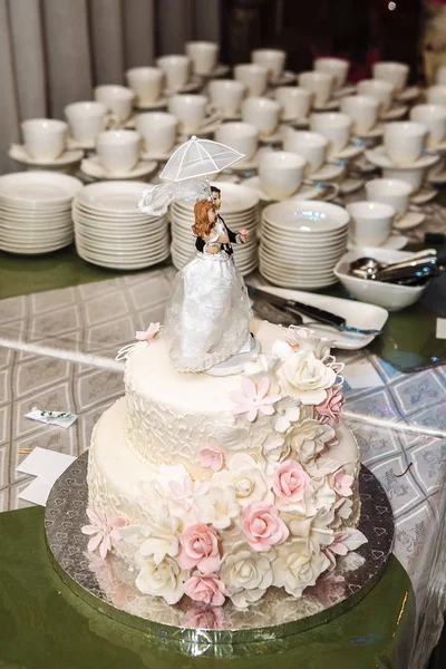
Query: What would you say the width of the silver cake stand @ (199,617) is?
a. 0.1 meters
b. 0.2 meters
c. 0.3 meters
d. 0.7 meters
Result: c
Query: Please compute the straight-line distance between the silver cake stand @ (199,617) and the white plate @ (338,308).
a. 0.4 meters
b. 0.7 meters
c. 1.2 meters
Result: b
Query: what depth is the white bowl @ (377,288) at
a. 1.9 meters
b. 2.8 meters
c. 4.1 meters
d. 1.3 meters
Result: a
